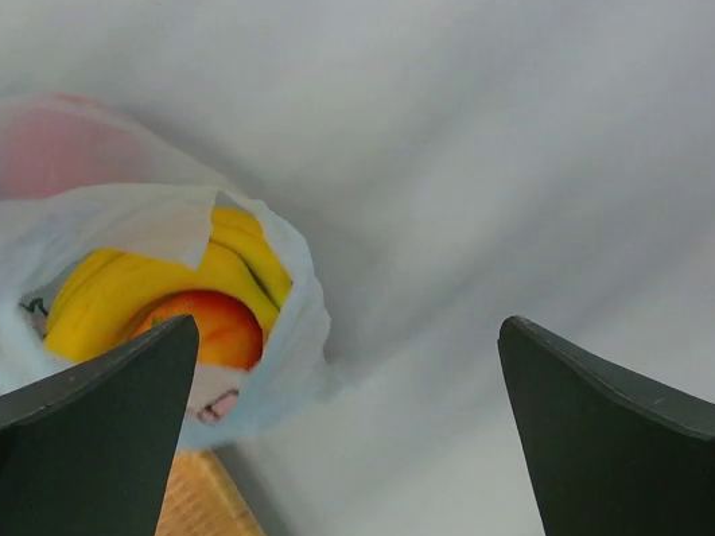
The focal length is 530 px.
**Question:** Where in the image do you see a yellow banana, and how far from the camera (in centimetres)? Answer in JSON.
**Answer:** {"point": [136, 296], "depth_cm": 25.8}

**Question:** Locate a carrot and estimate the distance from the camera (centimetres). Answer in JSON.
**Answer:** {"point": null, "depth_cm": null}

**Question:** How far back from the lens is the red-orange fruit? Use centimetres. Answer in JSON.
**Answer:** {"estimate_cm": 26.3}

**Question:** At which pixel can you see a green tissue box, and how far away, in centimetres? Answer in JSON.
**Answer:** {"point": null, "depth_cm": null}

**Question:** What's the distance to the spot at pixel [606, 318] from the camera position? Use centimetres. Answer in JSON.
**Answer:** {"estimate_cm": 28.0}

